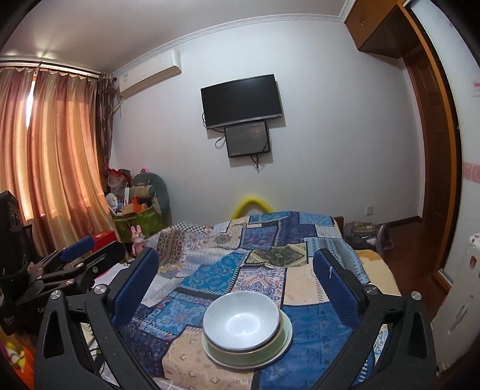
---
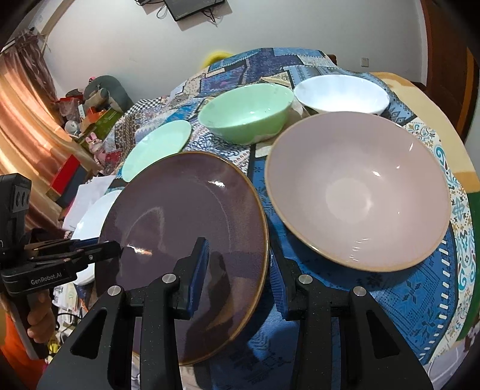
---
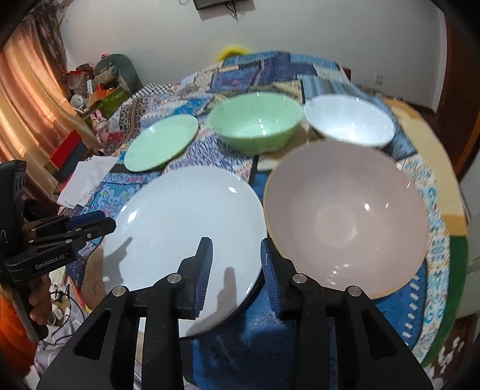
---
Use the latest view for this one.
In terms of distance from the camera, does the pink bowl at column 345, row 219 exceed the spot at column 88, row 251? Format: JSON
{"estimate": false}
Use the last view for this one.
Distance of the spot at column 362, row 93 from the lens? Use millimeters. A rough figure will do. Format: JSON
{"estimate_mm": 345}
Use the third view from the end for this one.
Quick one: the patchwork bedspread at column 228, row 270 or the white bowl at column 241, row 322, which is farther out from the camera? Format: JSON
{"estimate": "patchwork bedspread"}
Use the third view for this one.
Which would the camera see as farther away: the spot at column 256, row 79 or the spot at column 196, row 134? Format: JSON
{"estimate": "spot at column 256, row 79"}
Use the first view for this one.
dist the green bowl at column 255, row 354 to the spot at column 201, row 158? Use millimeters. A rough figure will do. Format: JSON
{"estimate_mm": 1767}
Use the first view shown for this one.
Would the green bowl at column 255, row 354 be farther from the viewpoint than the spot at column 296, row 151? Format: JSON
{"estimate": false}
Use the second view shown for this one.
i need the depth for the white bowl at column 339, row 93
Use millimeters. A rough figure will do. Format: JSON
{"estimate_mm": 236}
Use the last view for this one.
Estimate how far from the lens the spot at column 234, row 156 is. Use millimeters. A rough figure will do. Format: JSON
{"estimate_mm": 257}
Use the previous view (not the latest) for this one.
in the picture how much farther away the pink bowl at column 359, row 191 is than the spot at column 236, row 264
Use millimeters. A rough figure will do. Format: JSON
{"estimate_mm": 30}
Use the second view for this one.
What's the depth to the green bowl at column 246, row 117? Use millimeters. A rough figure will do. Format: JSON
{"estimate_mm": 298}
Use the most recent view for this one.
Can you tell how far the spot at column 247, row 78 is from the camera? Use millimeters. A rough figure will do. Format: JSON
{"estimate_mm": 539}
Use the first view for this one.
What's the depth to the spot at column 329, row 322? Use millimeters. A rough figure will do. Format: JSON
{"estimate_mm": 311}
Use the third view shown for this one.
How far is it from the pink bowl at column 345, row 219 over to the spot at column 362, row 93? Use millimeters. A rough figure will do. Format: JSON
{"estimate_mm": 414}
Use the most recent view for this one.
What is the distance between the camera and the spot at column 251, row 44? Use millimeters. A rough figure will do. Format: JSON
{"estimate_mm": 1050}
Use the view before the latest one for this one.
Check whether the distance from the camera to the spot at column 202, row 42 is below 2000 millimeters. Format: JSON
{"estimate": true}
